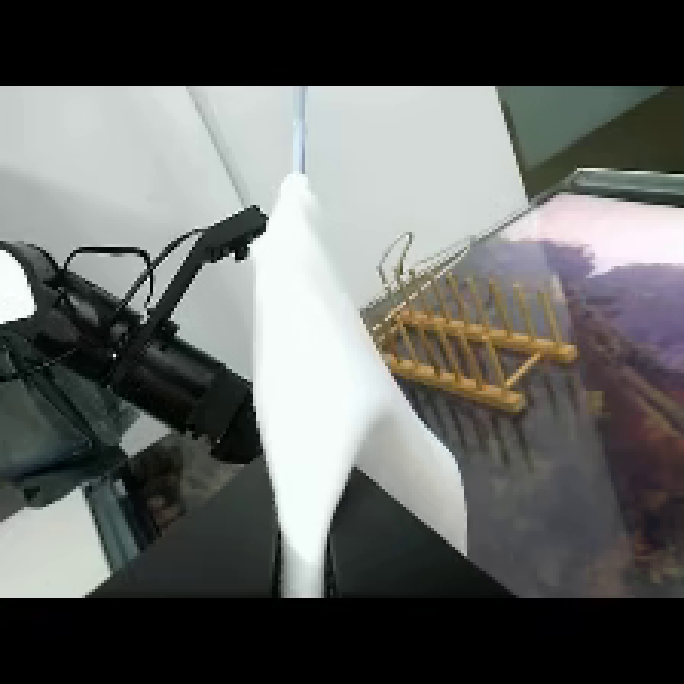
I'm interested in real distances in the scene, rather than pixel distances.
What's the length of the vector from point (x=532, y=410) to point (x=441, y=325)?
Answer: 30.4 centimeters
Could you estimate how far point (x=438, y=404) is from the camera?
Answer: 94.7 centimeters
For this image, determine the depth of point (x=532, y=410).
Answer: 85.2 centimeters
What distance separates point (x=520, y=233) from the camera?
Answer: 132.0 centimeters
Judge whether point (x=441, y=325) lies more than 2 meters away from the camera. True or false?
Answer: False
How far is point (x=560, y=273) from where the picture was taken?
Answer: 112.2 centimeters
